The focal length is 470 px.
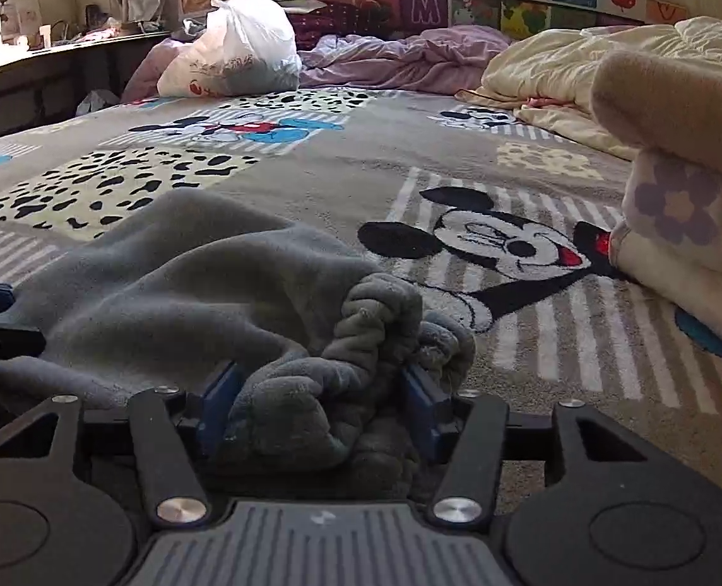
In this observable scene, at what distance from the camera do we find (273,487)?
0.119 metres

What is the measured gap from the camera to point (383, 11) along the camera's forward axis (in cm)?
143.1

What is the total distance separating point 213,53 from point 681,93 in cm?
107.6

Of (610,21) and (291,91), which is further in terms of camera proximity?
(610,21)

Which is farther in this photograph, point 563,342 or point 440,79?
point 440,79

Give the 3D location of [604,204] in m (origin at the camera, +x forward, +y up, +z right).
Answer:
(0.423, 0.085, 0.247)

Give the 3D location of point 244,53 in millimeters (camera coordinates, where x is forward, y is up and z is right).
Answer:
(958, 551, -261)

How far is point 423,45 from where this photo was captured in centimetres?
111.2

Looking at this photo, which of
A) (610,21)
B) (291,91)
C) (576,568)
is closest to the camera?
(576,568)

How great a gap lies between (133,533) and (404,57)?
49.52 inches

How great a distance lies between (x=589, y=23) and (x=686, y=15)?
15.02 inches

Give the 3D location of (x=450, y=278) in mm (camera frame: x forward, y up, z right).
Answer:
(299, 9, 57)

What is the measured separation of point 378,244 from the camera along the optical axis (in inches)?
13.28

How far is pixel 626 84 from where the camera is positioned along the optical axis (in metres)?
0.213

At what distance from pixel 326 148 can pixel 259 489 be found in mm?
506

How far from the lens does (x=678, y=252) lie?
24.1 cm

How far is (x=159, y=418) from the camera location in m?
0.081

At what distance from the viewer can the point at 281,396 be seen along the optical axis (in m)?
0.112

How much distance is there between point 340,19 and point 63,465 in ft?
5.004

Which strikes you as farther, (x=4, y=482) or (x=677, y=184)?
(x=677, y=184)

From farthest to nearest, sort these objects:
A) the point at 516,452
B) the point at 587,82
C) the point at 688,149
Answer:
1. the point at 587,82
2. the point at 688,149
3. the point at 516,452

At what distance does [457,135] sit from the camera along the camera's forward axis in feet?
2.172

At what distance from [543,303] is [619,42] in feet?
2.299
